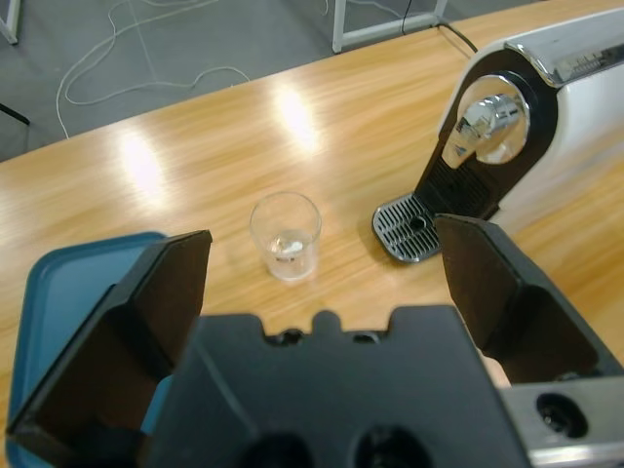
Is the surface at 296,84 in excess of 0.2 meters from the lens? yes
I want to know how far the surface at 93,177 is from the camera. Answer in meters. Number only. 0.40
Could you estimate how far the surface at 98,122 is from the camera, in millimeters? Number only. 1420
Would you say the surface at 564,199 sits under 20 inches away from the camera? yes
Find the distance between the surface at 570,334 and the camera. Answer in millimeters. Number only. 63
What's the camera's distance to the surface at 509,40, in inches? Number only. 8
